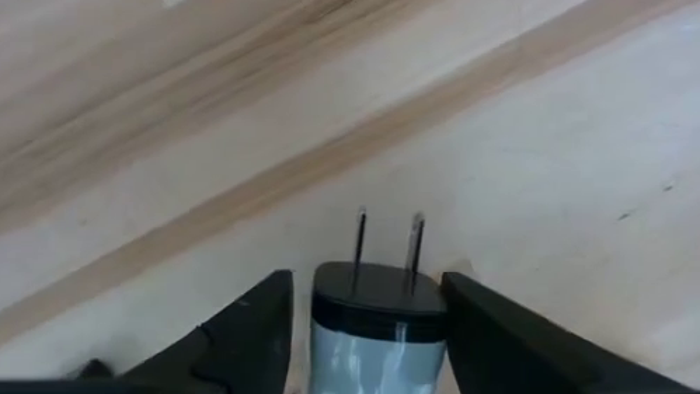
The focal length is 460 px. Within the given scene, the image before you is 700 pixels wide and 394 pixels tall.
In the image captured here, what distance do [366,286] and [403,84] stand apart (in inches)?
1.92

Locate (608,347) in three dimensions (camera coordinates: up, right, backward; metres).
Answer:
(-0.041, 0.070, -0.126)

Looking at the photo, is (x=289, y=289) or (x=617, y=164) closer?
(x=289, y=289)

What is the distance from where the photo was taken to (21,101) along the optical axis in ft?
0.337

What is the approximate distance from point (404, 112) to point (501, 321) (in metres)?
0.055

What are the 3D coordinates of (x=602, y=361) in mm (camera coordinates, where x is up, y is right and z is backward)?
(-23, 36, -66)

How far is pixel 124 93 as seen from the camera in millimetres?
105

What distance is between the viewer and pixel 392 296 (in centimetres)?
9.5

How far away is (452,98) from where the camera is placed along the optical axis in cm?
11.3

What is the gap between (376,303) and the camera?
0.290 feet

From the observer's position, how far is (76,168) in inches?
4.17

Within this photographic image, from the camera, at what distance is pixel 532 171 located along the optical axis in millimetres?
117

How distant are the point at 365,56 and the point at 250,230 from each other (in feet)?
0.165

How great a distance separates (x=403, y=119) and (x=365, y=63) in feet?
0.053

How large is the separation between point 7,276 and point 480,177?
12.0cm

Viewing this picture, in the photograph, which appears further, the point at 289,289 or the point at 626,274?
the point at 626,274

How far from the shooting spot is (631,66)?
0.116m

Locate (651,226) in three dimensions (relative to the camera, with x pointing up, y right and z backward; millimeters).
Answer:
(-8, 78, -122)

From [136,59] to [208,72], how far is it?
0.017m

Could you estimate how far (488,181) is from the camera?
0.116 meters
